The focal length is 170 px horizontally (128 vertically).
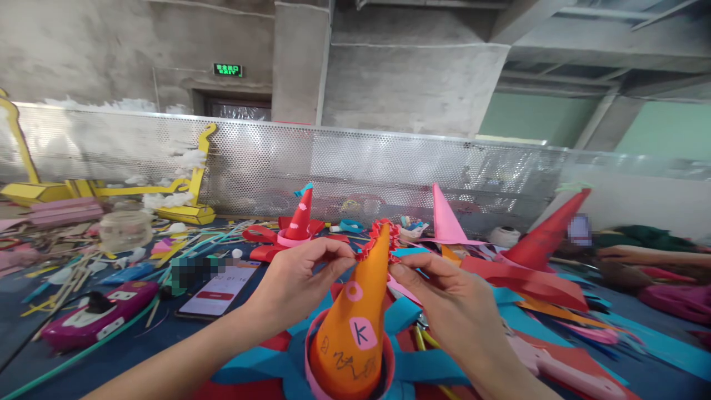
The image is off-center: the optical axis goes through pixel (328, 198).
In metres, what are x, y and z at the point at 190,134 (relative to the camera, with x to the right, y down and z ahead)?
(-0.496, -0.306, 0.628)

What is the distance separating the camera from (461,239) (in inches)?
22.64

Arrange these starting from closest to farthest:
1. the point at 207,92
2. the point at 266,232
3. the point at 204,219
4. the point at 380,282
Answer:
the point at 380,282 < the point at 266,232 < the point at 204,219 < the point at 207,92

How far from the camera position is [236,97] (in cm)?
188.0

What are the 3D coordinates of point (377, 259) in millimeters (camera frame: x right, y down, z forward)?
(49, 81, 175)

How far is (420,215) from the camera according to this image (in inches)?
29.36

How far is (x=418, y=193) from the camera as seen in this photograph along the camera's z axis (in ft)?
2.256

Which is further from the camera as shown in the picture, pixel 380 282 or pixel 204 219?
pixel 204 219

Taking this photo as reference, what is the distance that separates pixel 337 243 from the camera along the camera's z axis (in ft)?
0.585

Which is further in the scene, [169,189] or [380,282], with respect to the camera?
[169,189]

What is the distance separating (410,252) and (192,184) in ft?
2.689

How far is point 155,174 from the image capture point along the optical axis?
68.3 cm

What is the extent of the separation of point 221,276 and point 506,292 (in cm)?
61.1

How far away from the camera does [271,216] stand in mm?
734

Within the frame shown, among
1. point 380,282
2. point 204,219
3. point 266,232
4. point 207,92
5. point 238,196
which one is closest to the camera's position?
point 380,282

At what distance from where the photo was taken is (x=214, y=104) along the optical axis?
208.4 centimetres

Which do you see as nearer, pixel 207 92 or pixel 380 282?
pixel 380 282

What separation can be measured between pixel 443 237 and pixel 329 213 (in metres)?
0.445

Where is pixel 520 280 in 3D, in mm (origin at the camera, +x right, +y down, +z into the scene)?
(445, 251, 406)

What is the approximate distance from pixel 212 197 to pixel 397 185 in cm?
85.2

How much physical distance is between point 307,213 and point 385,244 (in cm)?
34.5

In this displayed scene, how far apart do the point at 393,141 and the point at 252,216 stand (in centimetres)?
66.9

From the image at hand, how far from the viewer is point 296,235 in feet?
1.753
